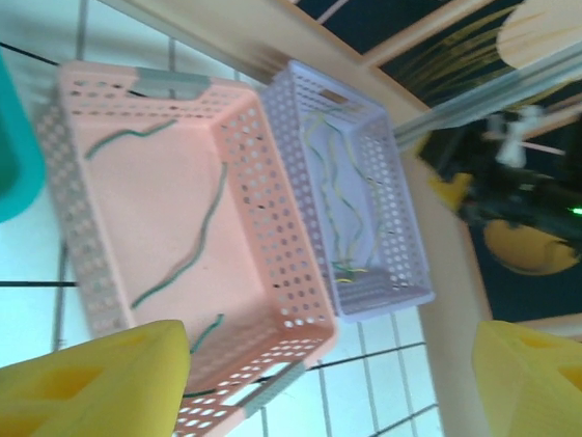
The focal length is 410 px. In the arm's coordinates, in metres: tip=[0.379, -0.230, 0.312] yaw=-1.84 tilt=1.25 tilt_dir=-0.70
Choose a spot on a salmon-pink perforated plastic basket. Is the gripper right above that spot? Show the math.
Salmon-pink perforated plastic basket: at (132, 202)
Spot straight below the gripper: left of the picture
Gap right in the picture ≈ 0.066 m
Gap up in the picture ≈ 0.178 m
Picture right, in the arm's axes = (cos(yaw), sin(yaw)) = (cos(-1.84), sin(-1.84)) = (-0.266, -0.964)
Picture up, in the arm's axes = (-sin(yaw), cos(yaw)) = (0.964, -0.266)
Move = gap right * picture right + gap up * picture up = 0.066 * (-0.266, -0.964) + 0.178 * (0.964, -0.266) = (0.154, -0.111) m
Target = tip + move = (0.379, -0.230) + (0.154, -0.111) = (0.533, -0.341) m
Distance to move = sqrt(0.154^2 + (-0.111)^2) = 0.190 m
Lined up (within 0.02 m)? 0.190 >= 0.02, so no
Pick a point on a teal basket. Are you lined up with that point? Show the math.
Teal basket: at (19, 159)
Spot straight below the gripper: left of the picture
Gap right in the picture ≈ -0.042 m (measured parallel to the ground, though from here the point appears right of the landing spot)
Gap up in the picture ≈ 0.118 m
Picture right, in the arm's axes = (cos(yaw), sin(yaw)) = (cos(-1.84), sin(-1.84)) = (-0.266, -0.964)
Picture up, in the arm's axes = (-sin(yaw), cos(yaw)) = (0.964, -0.266)
Move = gap right * picture right + gap up * picture up = -0.042 * (-0.266, -0.964) + 0.118 * (0.964, -0.266) = (0.125, 0.009) m
Target = tip + move = (0.379, -0.230) + (0.125, 0.009) = (0.504, -0.221) m
Distance to move = sqrt(0.125^2 + 0.009^2) = 0.125 m
Lined up (within 0.02 m)? 0.125 >= 0.02, so no
